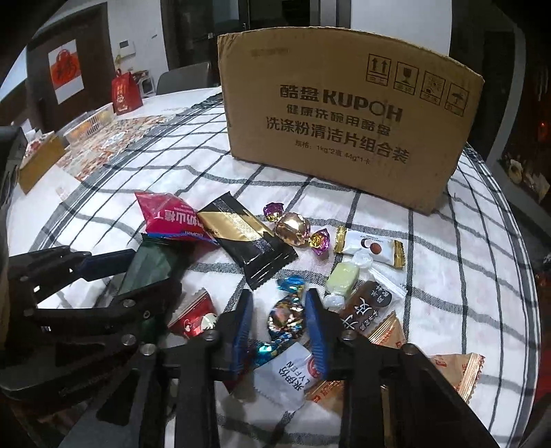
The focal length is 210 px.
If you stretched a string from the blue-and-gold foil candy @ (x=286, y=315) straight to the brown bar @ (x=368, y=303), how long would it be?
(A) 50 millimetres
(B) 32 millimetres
A
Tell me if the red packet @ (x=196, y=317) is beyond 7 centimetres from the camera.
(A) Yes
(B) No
A
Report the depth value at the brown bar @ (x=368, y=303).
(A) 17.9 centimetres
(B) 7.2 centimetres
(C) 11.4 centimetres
C
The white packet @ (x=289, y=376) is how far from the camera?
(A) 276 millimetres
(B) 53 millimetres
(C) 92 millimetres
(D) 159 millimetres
C
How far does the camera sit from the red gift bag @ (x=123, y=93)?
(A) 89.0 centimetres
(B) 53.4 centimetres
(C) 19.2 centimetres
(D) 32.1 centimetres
B
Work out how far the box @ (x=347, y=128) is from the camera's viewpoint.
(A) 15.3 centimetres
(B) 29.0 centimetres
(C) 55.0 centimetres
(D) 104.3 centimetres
A
